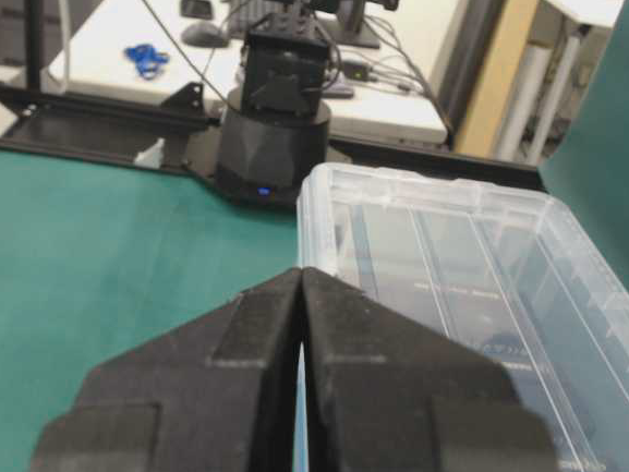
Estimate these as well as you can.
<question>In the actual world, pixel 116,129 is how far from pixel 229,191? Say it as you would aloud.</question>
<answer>twenty-five centimetres</answer>
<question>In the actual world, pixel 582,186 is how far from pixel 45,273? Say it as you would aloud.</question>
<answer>sixty-four centimetres</answer>
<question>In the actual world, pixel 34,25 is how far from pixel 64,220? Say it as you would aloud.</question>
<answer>fifty centimetres</answer>
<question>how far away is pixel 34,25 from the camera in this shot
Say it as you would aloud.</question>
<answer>one hundred eight centimetres</answer>
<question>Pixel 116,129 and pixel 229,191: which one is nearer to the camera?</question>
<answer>pixel 229,191</answer>
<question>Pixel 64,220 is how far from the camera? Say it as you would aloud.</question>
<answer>seventy-two centimetres</answer>
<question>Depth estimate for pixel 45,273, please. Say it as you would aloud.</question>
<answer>sixty-four centimetres</answer>
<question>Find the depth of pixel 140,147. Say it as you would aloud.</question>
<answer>ninety-one centimetres</answer>
